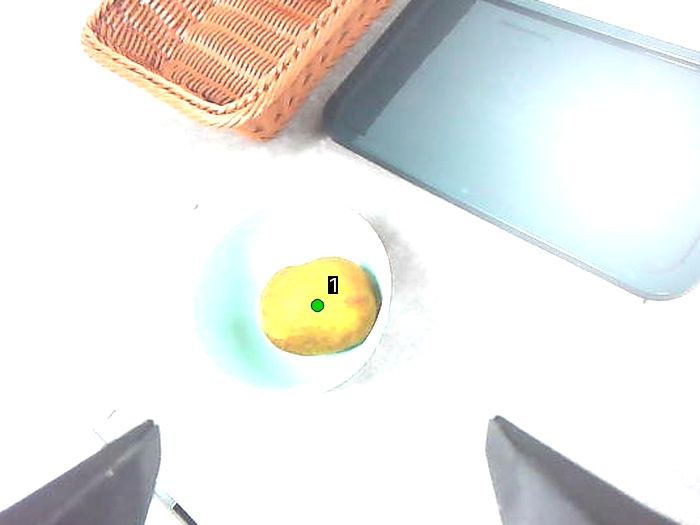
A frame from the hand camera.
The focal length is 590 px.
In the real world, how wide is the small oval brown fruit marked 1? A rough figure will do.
approximately 69 mm
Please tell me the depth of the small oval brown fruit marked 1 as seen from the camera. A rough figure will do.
approximately 328 mm
